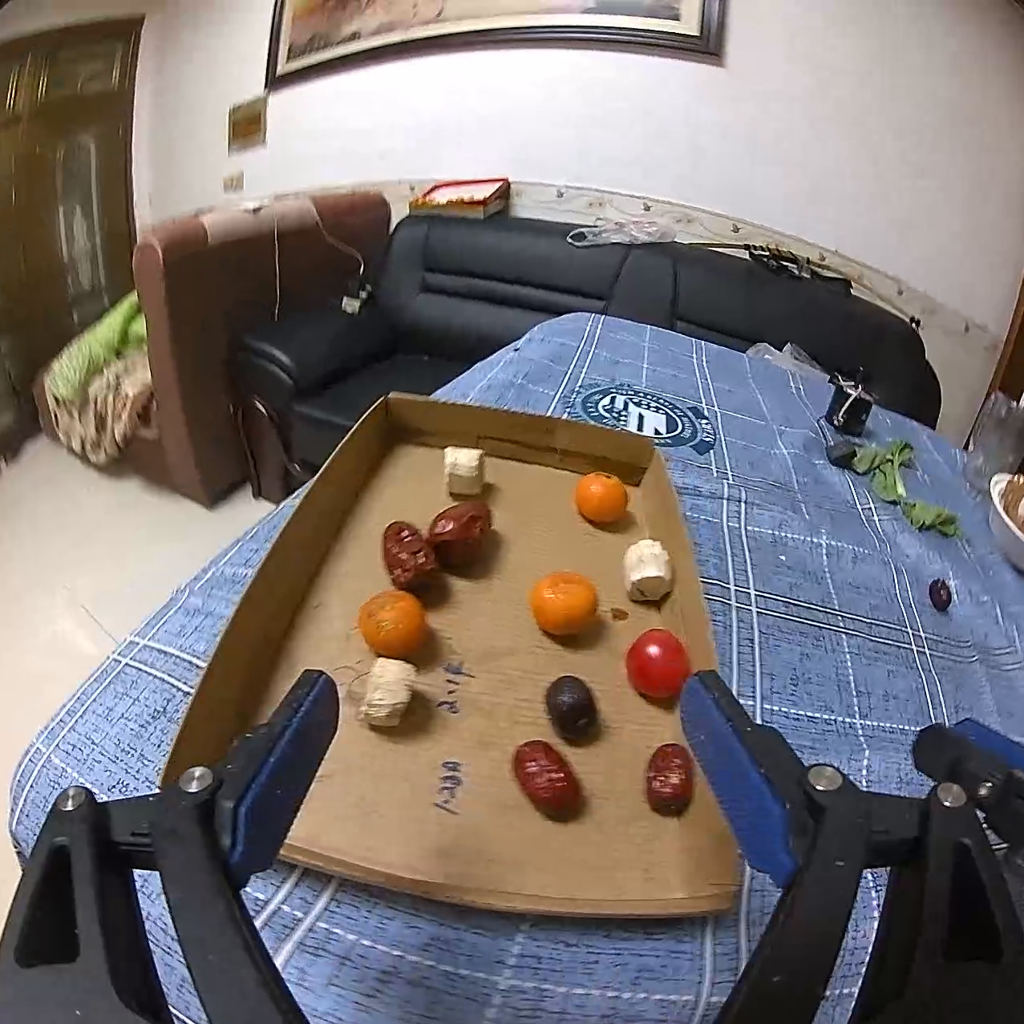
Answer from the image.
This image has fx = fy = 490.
toward the blue checked cloth seen at (835,649), the camera-relative depth direction for the dark wrinkled fruit seen at (671,772): farther
The shallow cardboard tray seen at (422,805) is the target; the vertical direction the large orange seen at (564,599) needs to travel in the image is down.
With respect to the blue checked cloth seen at (835,649), the dark wrinkled fruit seen at (671,772) is positioned to the left in the frame.
